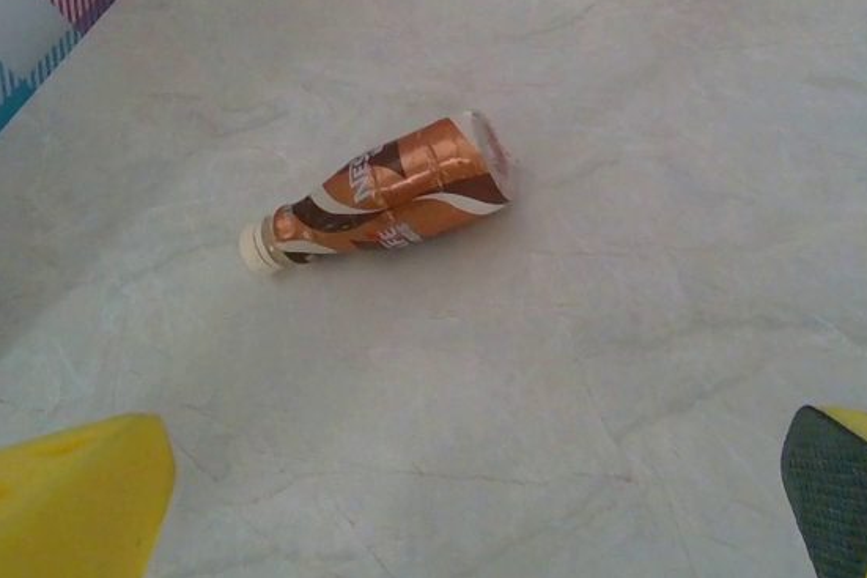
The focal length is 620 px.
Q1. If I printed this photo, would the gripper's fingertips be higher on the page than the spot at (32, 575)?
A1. Yes.

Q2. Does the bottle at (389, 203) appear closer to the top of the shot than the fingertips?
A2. Yes.

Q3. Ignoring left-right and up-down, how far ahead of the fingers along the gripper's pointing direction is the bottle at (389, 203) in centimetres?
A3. The bottle at (389, 203) is 22.9 cm ahead.

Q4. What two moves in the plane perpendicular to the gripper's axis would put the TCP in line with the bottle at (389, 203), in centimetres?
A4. Go 4.4 cm to the left and 7.0 cm down.

